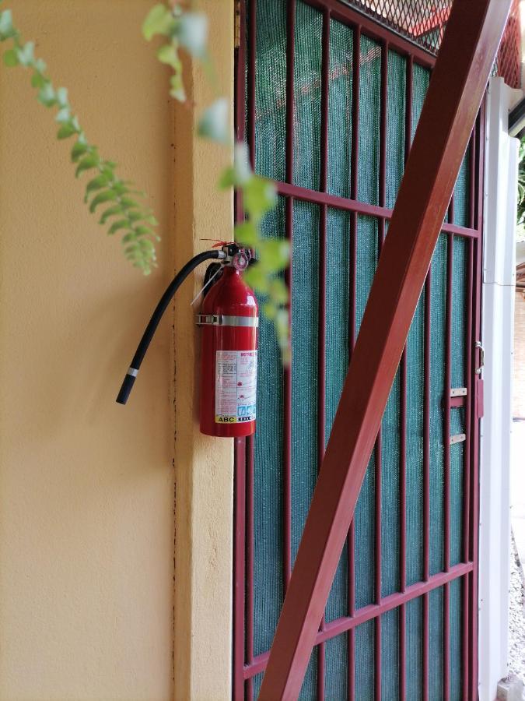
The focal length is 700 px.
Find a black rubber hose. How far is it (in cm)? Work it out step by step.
Position in the image: (157, 319)
Edge pixels: (117, 400), (205, 251)
Size in the image = sqrt((205 - 117)^2 + (400 - 251)^2) = 173 px
Real size ≈ 33.5 cm
Depth = focal length * real size / size in the image = 700 * 33.5 / 173 = 135.5 cm
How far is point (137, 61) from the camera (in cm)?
140.8
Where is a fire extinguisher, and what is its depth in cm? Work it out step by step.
Position in the image: (218, 343)
Edge pixels: (216, 250), (219, 435)
Size in the image = sqrt((219 - 216)^2 + (435 - 250)^2) = 185 px
Real size ≈ 37.1 cm
Depth = focal length * real size / size in the image = 700 * 37.1 / 185 = 140.4 cm
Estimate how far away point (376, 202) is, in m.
1.865
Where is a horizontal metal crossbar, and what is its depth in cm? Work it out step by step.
Position in the image: (371, 611)
Edge pixels: (243, 672), (472, 563)
Size in the image = sqrt((472 - 243)^2 + (672 - 563)^2) = 254 px
Real size ≈ 68.0 cm
Depth = focal length * real size / size in the image = 700 * 68.0 / 254 = 187.4 cm
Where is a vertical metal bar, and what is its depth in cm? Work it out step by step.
Position in the image: (250, 442)
Edge pixels: (250, 0), (250, 698)
Size in the image = 698 - 0 = 698 px
Real size ≈ 157.3 cm
Depth = focal length * real size / size in the image = 700 * 157.3 / 698 = 157.8 cm
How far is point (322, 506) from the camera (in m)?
1.045
